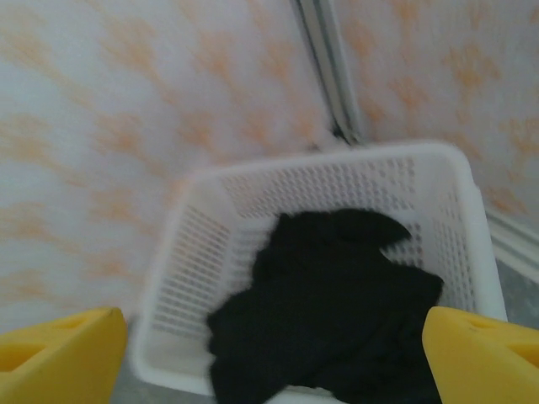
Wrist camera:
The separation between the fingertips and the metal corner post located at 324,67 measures 428 mm.
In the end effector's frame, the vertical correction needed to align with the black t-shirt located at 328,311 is 155 mm down.
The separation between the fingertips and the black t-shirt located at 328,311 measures 229 mm.
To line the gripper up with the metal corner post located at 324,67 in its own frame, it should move 71 mm right and 38 mm up.
